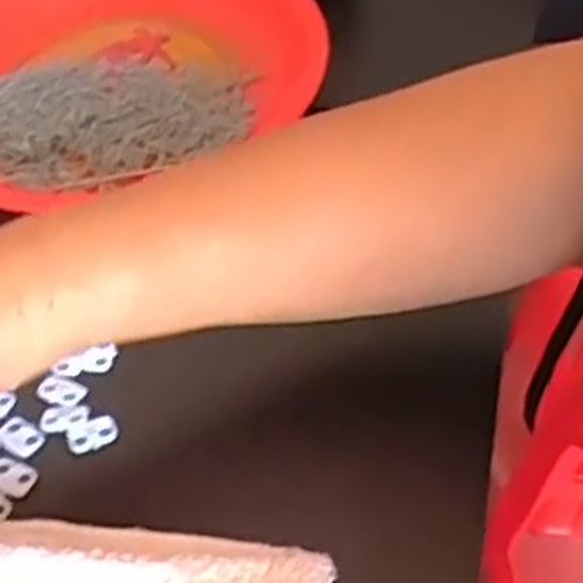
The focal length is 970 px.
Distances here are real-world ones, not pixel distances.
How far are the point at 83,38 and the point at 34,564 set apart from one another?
334 mm

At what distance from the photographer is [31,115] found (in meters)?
0.506

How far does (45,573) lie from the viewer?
324 mm

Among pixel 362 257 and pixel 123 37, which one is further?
pixel 123 37

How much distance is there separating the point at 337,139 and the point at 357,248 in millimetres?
41

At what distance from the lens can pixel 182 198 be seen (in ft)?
1.046

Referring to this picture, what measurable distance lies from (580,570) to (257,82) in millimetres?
774

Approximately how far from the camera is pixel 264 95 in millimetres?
514

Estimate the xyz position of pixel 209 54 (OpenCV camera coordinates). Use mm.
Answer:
(-47, -134, 544)

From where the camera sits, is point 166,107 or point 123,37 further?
point 123,37

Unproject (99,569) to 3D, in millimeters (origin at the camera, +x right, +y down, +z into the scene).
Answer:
(-64, 93, 324)

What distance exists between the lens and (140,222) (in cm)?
31.2

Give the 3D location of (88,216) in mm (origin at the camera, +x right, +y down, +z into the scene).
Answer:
(-66, -25, 314)

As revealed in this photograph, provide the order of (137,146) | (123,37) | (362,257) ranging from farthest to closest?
(123,37)
(137,146)
(362,257)

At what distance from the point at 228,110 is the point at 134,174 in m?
0.065

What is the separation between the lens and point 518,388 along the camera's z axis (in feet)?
3.930

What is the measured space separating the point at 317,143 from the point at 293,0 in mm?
233

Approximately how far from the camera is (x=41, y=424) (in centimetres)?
38.6

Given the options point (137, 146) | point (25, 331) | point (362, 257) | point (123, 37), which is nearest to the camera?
point (25, 331)

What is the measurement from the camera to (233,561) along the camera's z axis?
327mm

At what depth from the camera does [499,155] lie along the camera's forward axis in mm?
337

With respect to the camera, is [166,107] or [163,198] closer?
[163,198]

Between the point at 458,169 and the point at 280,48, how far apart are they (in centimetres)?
22.7
